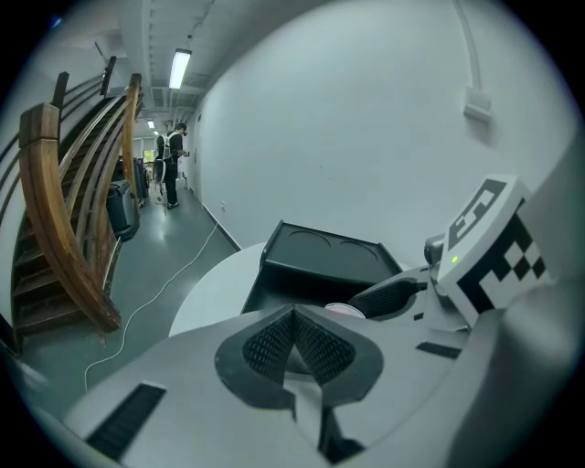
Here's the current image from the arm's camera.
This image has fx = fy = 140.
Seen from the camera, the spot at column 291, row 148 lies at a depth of 67.0 cm.
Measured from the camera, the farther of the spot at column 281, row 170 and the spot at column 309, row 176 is the spot at column 281, row 170.
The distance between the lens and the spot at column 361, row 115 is 39.1 cm.
